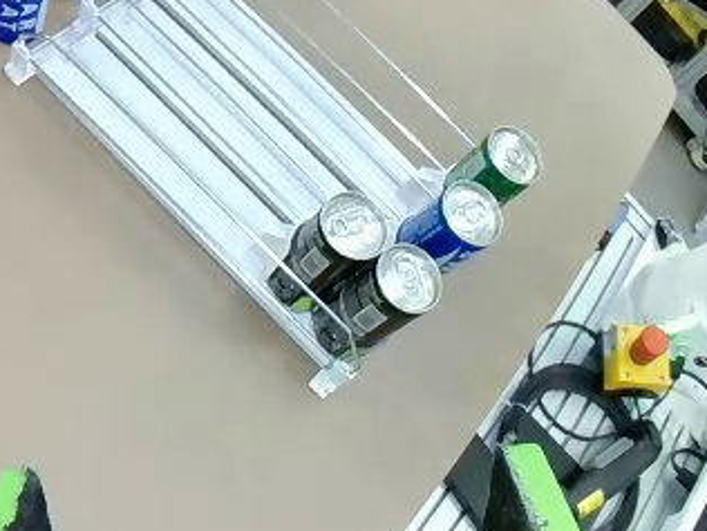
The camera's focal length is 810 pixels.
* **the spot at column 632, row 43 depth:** 102.5 cm
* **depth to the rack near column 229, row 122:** 68.8 cm
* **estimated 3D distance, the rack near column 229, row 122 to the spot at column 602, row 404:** 57.6 cm
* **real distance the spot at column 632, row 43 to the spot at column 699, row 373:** 43.8 cm
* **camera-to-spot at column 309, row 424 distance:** 62.9 cm
